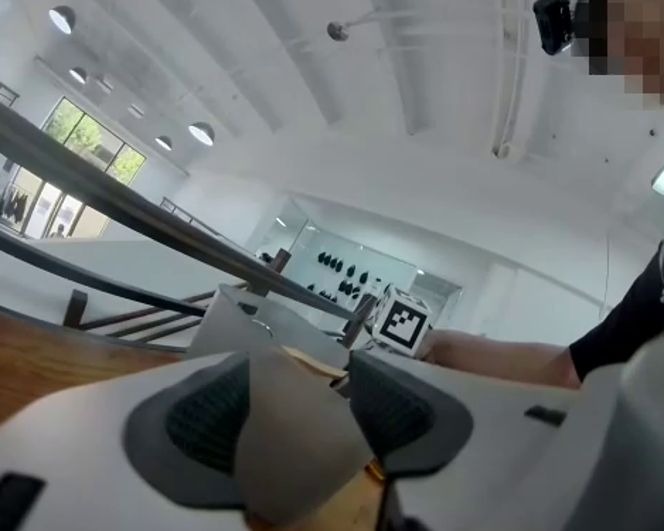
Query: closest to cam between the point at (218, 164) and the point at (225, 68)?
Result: The point at (225, 68), by the look of it.
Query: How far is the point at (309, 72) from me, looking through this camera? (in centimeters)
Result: The point at (309, 72) sits about 244 cm away.
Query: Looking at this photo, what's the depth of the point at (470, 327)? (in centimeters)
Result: Roughly 313 cm from the viewpoint.
